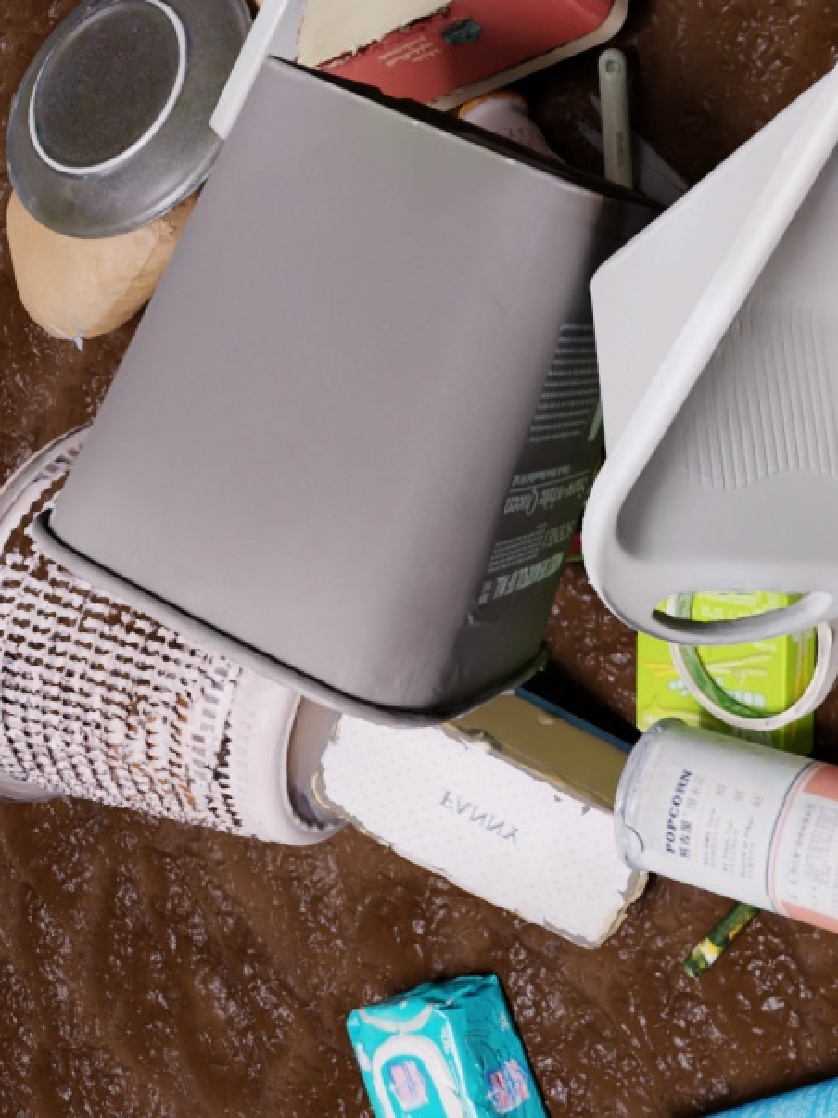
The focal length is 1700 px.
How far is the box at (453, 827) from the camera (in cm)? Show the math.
Opposite edges: (296, 724), (633, 902)
Physical span ≈ 18.6 cm
Span in pixels = √((633 - 296)² + (902 - 724)²) = 381 px
Distance from the camera = focal length · physical span / span in pixels = 1700 · 18.6 / 381 = 83.0 cm
